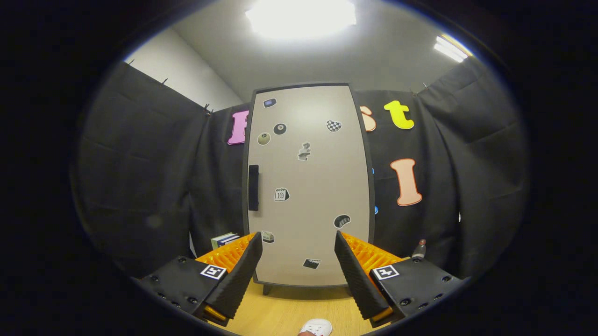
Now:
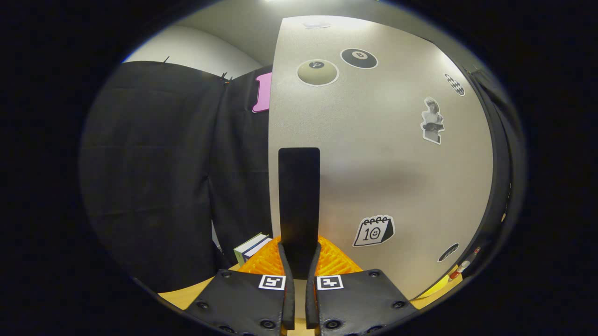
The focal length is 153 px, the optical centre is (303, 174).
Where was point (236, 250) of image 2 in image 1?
[213, 239]
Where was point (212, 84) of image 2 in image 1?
[197, 114]
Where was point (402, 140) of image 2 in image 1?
[288, 160]
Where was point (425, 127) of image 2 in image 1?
[300, 154]
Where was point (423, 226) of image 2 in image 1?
[304, 196]
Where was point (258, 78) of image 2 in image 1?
[233, 115]
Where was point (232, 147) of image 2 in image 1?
[210, 170]
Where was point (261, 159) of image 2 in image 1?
[232, 180]
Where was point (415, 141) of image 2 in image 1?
[294, 160]
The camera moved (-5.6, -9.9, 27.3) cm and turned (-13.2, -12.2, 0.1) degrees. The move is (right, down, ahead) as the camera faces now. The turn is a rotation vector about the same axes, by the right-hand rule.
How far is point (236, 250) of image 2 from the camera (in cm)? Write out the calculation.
Same point in image 1: (213, 239)
Lens distortion: too large to triangulate
Depth ~ 43.5 cm
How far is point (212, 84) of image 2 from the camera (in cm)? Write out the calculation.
Same point in image 1: (197, 114)
Lens distortion: too large to triangulate
Depth ~ 88.5 cm
